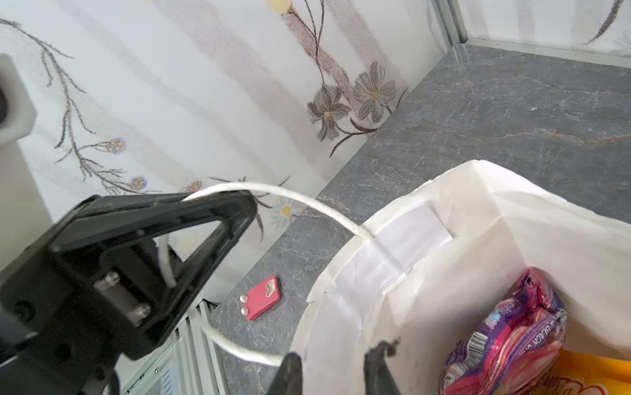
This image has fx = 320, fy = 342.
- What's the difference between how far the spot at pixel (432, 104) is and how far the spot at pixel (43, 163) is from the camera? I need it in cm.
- Close to 11.7 centimeters.
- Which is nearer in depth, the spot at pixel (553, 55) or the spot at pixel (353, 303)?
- Looks like the spot at pixel (353, 303).
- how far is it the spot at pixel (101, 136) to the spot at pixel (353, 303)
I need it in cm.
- Looks like 45.5 centimeters.
